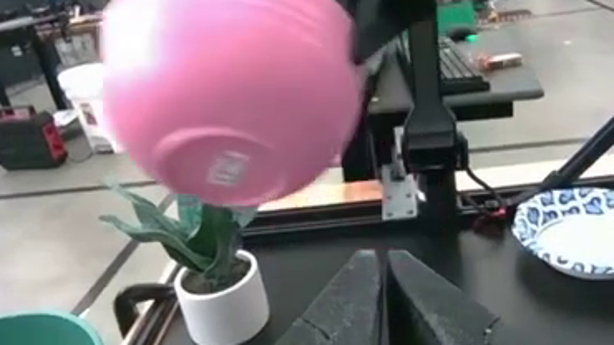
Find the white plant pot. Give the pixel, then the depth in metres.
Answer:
(219,297), 0.592 metres

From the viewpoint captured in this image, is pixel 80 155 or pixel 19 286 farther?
pixel 80 155

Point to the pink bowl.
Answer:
[233,85]

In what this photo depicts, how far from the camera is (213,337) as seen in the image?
61.2 cm

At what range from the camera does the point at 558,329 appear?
544 mm

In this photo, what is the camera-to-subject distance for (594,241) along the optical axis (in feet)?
2.140

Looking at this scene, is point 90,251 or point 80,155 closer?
point 90,251

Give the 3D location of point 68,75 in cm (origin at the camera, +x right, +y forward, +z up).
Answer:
(-165.7, 383.5, 67.6)

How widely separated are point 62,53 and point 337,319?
5263 mm

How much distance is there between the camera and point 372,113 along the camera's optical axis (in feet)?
3.678

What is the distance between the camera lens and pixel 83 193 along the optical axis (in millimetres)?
3426

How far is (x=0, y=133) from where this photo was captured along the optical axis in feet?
12.834

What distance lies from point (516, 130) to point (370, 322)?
3.299 m

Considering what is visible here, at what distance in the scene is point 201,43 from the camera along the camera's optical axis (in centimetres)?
22.2

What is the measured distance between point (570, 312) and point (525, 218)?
14.8 cm

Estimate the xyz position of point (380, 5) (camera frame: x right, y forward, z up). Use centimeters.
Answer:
(4.0, 28.8, 8.9)

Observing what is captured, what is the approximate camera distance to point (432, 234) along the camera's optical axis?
0.750 meters

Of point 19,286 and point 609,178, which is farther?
point 19,286

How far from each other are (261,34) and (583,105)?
353.1 cm
